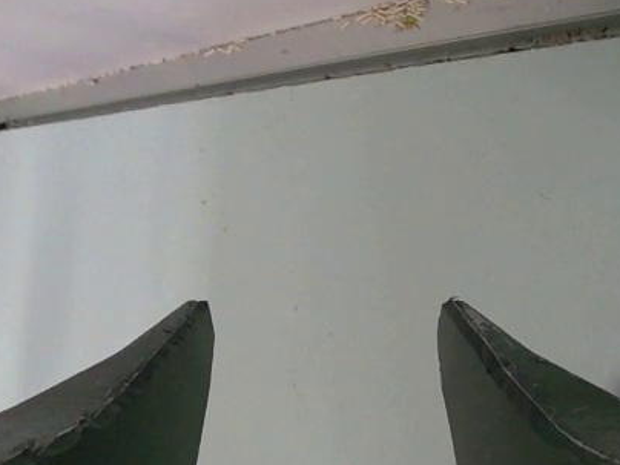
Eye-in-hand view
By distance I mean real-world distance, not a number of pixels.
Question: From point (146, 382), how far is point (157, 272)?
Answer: Point (157, 272) lies at a distance from point (146, 382) of about 30 cm.

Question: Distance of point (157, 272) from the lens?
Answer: The camera's distance to point (157, 272) comes out to 38 cm.

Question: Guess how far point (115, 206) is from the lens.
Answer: In camera coordinates, point (115, 206) has a depth of 43 cm.

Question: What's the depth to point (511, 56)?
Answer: Measured from the camera, point (511, 56) is 22 cm away.

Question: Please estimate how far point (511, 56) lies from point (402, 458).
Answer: Going straight from point (511, 56) to point (402, 458) covers 15 cm.

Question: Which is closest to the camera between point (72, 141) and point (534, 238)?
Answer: Checking point (72, 141) against point (534, 238), the one with less depth is point (534, 238).

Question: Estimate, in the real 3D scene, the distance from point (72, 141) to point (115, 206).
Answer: A straight line from point (72, 141) to point (115, 206) would be 9 cm long.

